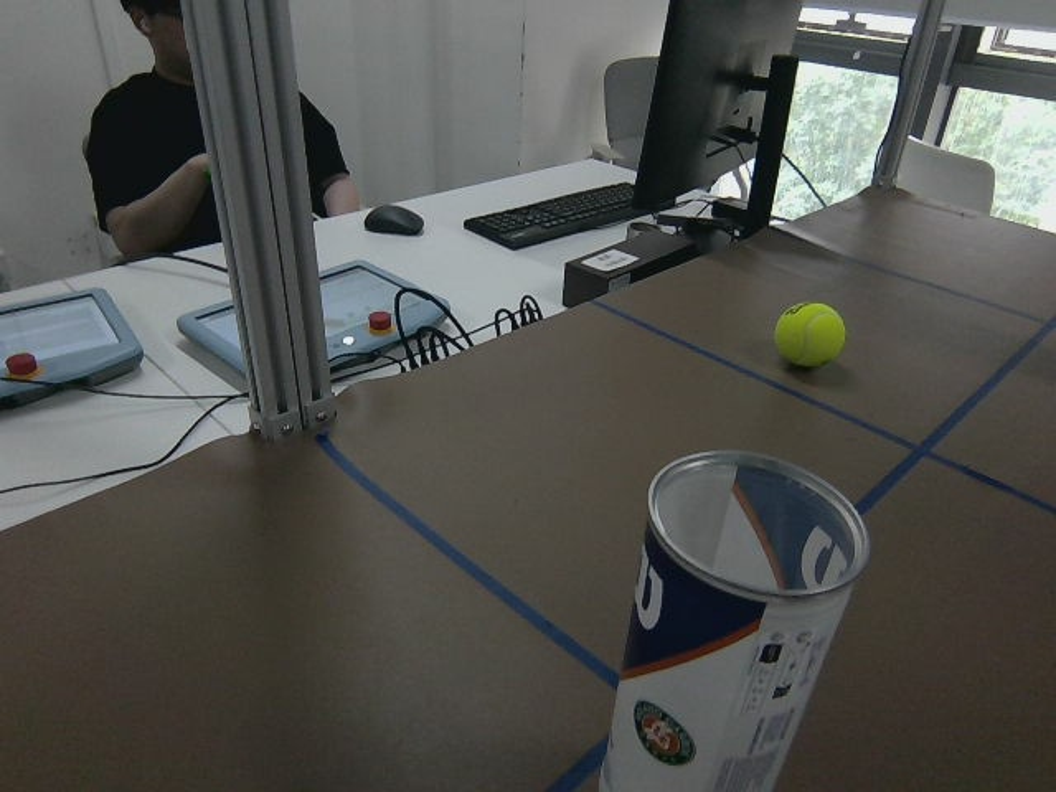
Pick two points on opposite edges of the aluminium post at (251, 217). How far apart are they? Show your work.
True span ≈ 6.6 cm
Edge pixels: (220, 221), (310, 210)
Span in pixels = sqrt((310 - 220)^2 + (221 - 210)^2) = 91 px
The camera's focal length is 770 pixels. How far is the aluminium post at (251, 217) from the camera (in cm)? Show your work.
Distance = focal length * true span / span in pixels = 770 * 6.6 / 91 = 55.8 cm
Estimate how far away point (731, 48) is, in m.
1.130
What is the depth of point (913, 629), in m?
0.550
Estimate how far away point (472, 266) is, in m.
1.345
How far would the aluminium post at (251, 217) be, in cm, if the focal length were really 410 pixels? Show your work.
Distance = focal length * true span / span in pixels = 410 * 6.6 / 91 = 29.7 cm
